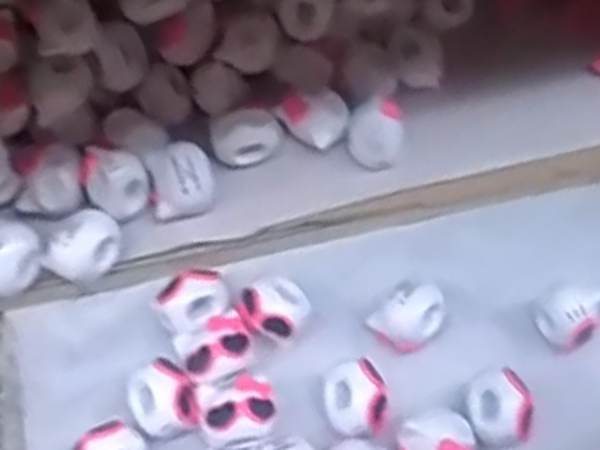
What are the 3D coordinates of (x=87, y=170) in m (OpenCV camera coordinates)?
(-0.074, -0.019, 0.316)

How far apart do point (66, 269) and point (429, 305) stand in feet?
0.412

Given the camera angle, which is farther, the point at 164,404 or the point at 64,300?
the point at 64,300

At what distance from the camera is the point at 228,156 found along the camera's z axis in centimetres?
32.9

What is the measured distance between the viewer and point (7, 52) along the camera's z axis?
0.307m

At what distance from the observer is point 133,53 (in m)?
0.324

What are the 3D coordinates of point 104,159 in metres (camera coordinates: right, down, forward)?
(-0.067, -0.023, 0.312)

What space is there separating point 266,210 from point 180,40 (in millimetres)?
71

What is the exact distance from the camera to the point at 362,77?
1.137 feet

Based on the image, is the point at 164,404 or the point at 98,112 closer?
the point at 164,404

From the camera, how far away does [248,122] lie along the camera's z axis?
0.326m

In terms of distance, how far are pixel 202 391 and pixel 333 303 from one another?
0.188 feet

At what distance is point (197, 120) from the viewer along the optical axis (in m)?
0.346

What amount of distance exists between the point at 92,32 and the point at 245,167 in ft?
0.234

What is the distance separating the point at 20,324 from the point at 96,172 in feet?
0.201

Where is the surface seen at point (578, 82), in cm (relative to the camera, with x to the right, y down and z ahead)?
(11.2, -5.7, 35.6)

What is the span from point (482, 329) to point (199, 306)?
10.2cm

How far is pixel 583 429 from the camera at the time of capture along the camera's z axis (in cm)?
31.0

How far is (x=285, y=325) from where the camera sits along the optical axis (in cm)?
30.8

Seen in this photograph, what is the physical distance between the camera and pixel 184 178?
1.034 ft

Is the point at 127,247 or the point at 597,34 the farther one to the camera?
the point at 597,34
